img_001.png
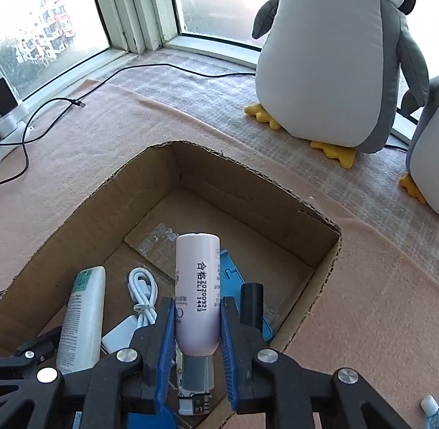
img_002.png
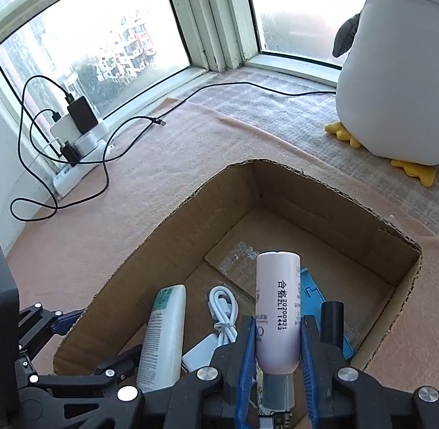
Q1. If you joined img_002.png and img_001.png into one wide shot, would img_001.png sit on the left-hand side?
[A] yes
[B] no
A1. B

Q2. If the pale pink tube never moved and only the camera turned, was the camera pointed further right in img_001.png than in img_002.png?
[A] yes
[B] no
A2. A

